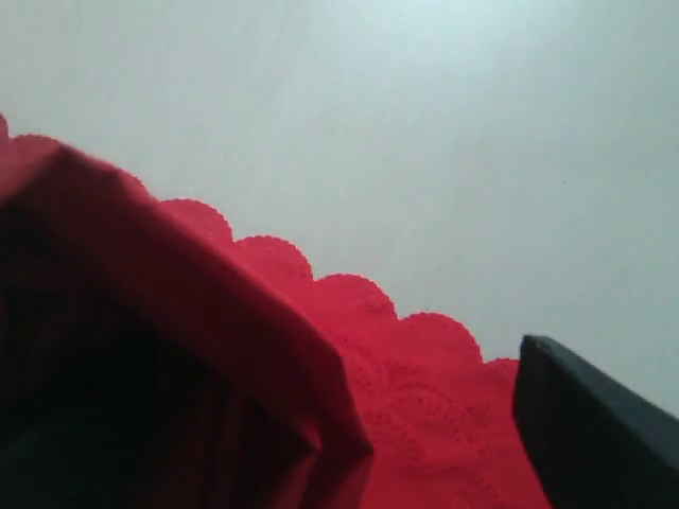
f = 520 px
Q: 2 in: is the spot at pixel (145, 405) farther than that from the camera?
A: Yes.
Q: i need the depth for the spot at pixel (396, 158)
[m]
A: 0.234 m.
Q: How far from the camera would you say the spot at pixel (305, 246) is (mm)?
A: 217 mm.
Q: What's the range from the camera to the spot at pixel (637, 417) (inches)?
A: 3.3 in.
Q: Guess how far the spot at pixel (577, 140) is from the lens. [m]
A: 0.245 m.
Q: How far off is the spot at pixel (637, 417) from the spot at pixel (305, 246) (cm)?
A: 14.9 cm.
